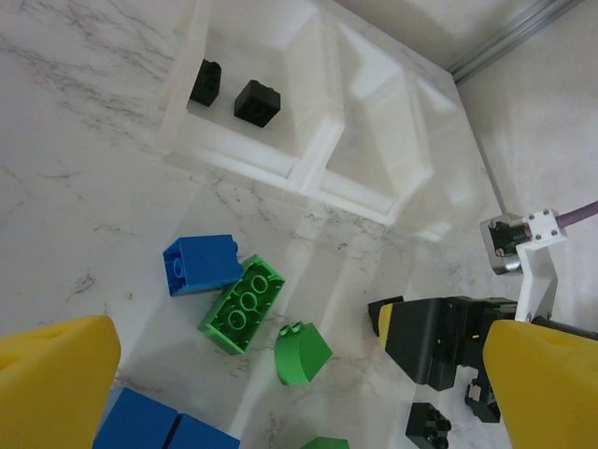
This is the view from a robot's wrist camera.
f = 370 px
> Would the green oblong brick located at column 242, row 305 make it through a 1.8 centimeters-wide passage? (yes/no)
No.
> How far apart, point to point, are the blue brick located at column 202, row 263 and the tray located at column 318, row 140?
It's about 13.6 centimeters.
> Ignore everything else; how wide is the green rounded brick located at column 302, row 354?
About 4.1 centimeters across.
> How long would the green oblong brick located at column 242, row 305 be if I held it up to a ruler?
It's about 6.6 centimeters long.
